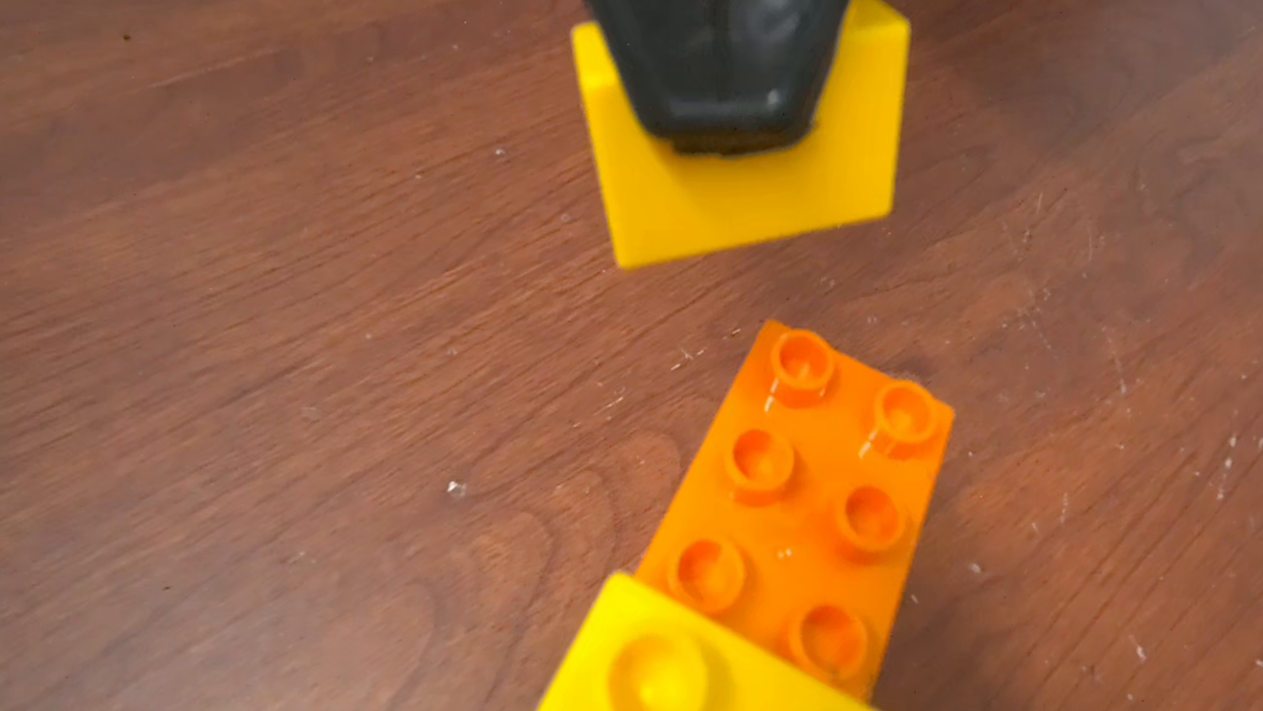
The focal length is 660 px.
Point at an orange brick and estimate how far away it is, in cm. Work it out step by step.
Position in the image: (786, 536)
Endpoints: (700, 448), (913, 554)
Span in the image = √((913 - 700)² + (554 - 448)²) = 238 px
True span ≈ 3.1 cm
Depth = focal length · true span / span in the image = 660 · 3.1 / 238 = 8.6 cm
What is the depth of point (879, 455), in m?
0.092
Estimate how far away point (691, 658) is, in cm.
7.2
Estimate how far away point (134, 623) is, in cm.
12.4
